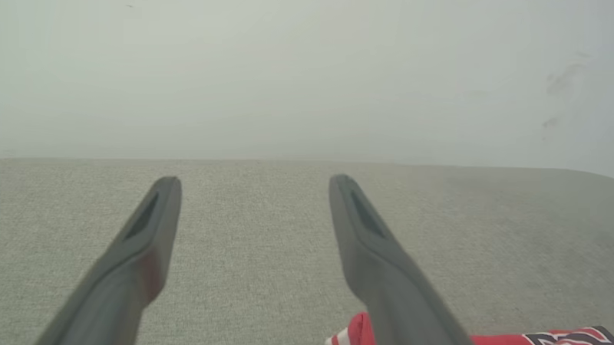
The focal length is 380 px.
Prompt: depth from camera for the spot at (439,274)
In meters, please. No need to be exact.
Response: 0.34 meters or so.

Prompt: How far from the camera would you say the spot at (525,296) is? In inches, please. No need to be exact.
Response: 13 inches or so.

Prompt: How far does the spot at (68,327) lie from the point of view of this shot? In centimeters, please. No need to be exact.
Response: 6 centimeters.

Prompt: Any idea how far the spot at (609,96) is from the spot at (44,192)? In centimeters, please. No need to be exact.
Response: Looks like 106 centimeters.

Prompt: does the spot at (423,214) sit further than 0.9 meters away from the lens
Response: no

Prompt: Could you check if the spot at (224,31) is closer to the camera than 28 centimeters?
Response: no

